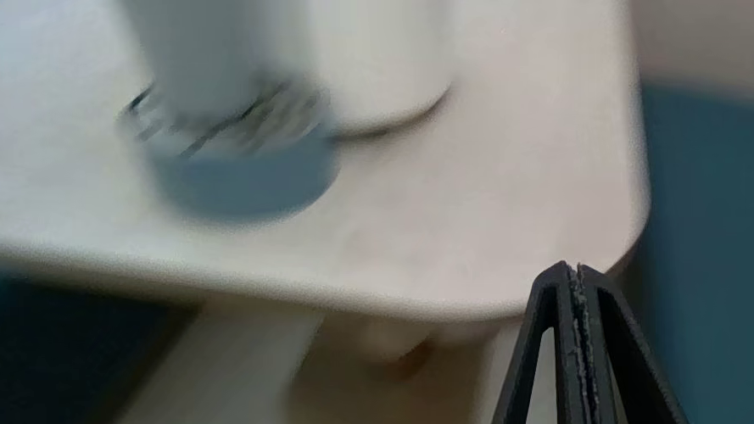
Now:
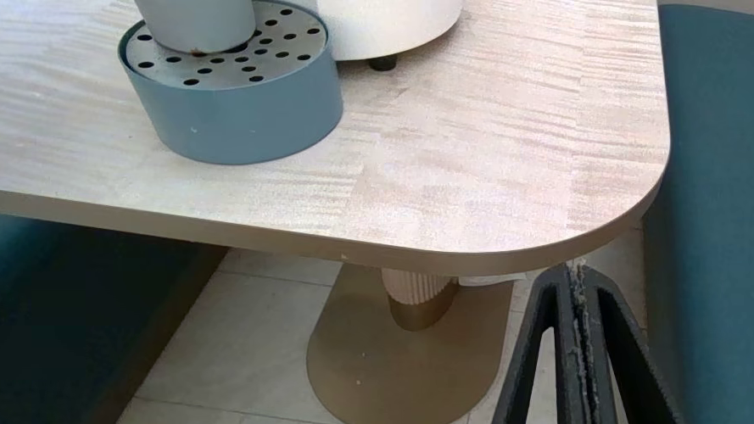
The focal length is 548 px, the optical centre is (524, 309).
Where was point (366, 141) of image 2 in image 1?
[357, 202]
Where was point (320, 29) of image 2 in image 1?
[316, 99]
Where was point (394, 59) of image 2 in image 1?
[386, 127]
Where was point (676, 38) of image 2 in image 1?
[651, 104]
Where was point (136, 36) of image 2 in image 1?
[142, 104]
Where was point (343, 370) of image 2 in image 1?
[322, 419]
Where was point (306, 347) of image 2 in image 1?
[285, 395]
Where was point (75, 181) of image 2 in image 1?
[74, 236]
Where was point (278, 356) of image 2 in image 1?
[256, 405]
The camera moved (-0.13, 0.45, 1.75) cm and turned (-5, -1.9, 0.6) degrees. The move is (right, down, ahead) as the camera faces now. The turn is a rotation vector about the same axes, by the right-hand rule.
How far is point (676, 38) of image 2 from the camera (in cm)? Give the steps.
In image 1: (651, 104)
Lens distortion: small
Without the rotation = (651, 104) rotated by (5, 1.9, -0.6) degrees = (673, 44)
Parallax in y = 44 - 38 = 6 px, too small to triangulate
Depth by eye ≈ 114.3 cm
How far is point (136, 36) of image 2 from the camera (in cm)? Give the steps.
In image 1: (142, 104)
Lens distortion: small
Without the rotation = (142, 104) rotated by (5, 1.9, -0.6) degrees = (153, 57)
Parallax in y = 57 - 36 = 21 px
Pixels from centre = 57 - 309 = -252 px
Depth = (focal length · move down - pixels from centre · move ahead) / parallax = (548 · 0.45 - (-252) · 1.75) / 21 = (246.6 - (-441)) / 21 = 687.6 / 21 = 32.7 cm
